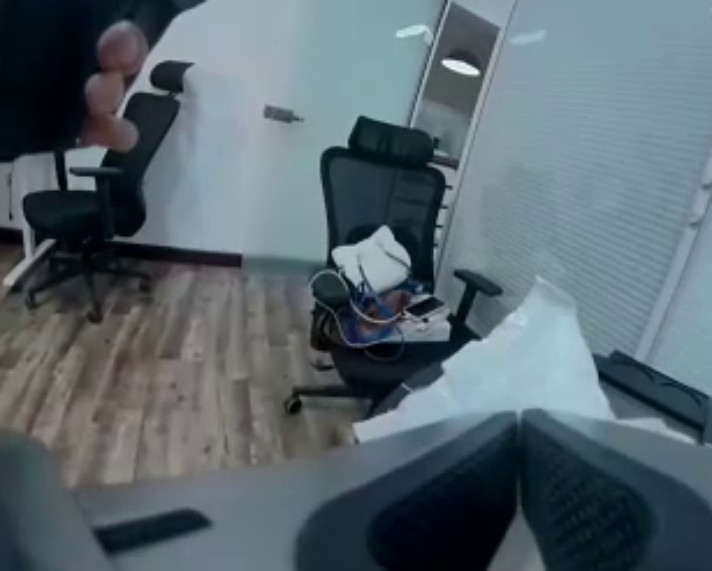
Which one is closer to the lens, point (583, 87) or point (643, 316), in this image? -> point (643, 316)
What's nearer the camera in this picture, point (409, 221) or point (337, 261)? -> point (337, 261)
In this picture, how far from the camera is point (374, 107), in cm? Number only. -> 213.3
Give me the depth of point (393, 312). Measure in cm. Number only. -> 111.2
